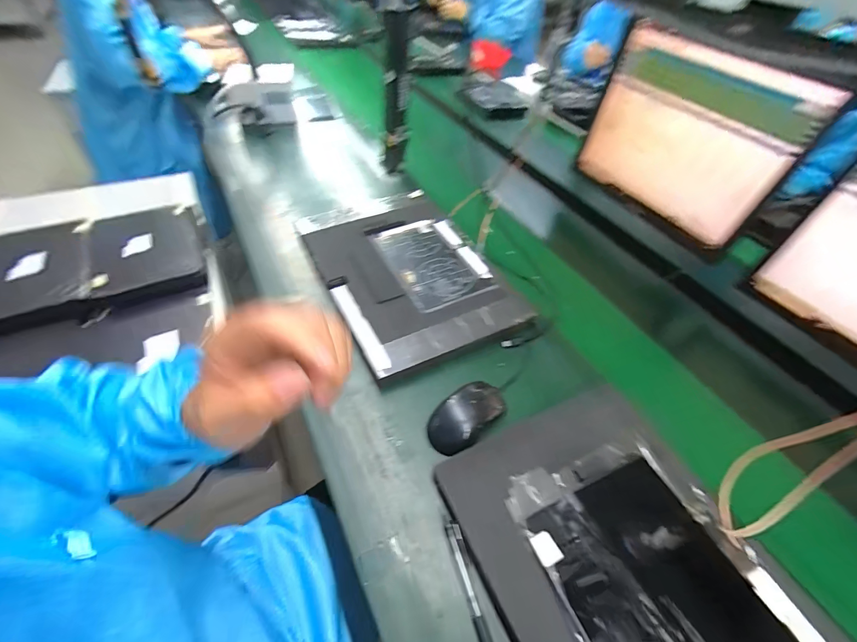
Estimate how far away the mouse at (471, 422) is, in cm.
47.0
